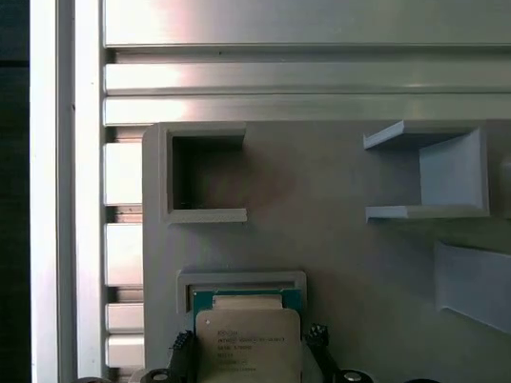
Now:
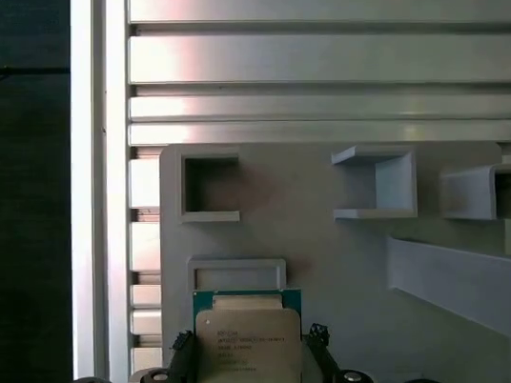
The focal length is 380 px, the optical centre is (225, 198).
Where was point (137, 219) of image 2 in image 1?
[115, 220]
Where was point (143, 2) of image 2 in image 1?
out of view
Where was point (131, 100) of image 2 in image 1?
[106, 68]
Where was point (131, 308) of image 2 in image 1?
[105, 333]
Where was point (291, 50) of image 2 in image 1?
[310, 4]
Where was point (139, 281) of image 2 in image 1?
[117, 298]
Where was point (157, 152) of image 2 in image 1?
[140, 134]
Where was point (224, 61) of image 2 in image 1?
[226, 18]
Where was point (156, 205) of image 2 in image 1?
[139, 201]
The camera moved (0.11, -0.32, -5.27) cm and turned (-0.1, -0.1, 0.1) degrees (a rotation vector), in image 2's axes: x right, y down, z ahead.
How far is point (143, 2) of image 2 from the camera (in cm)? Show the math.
In image 1: out of view, so can't triangulate
Depth by eye ≈ 24.2 cm
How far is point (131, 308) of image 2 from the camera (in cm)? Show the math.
In image 1: (105, 333)
Lens distortion: small
Without the rotation = (105, 333) rotated by (0.1, 0.1, -0.1) degrees = (106, 332)
Parallax in x = 106 - 131 = -25 px
Pixels from centre = 106 - 225 = -119 px
Depth = (focal length × move right - pixels from centre × move ahead) / parallax = (380 × 0.11 - (-119) × (-5.27)) / (-25) = (41.8 - 627.13) / (-25) = -585.33 / (-25) = 23.4 cm
